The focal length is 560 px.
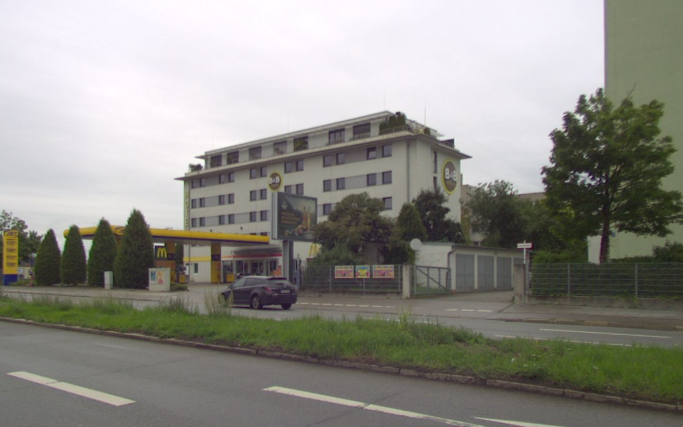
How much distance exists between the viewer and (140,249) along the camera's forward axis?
43.1m

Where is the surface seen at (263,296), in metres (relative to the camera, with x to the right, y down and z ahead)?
(-3.32, 3.43, 23.50)

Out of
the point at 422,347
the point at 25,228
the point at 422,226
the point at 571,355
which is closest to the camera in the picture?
the point at 571,355

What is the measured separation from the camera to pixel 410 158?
195 ft

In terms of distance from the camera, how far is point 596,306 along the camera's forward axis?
73.5 ft

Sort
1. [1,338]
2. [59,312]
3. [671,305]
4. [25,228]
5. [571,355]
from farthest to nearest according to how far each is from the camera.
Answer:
[25,228], [671,305], [59,312], [1,338], [571,355]

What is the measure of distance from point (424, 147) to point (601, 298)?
39.7 meters

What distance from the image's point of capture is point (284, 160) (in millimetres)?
68238

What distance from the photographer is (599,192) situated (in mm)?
22540

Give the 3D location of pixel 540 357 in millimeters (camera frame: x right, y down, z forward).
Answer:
(2396, 1710, 6955)

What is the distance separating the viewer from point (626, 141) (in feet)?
72.4

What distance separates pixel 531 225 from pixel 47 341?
50102 mm

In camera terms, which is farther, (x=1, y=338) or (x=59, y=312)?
(x=59, y=312)

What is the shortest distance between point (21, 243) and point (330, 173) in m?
36.7

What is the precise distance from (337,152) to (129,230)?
1086 inches

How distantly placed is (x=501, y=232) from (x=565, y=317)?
33399 millimetres

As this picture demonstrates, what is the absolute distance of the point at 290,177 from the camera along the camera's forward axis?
2707 inches

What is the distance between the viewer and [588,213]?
23.5 meters

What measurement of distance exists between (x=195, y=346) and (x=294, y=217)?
981 inches

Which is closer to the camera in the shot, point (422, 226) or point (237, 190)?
point (422, 226)

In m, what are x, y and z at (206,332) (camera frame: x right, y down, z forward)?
(-2.50, 2.15, 10.12)

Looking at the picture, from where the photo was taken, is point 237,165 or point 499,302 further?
point 237,165

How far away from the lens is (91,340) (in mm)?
11280
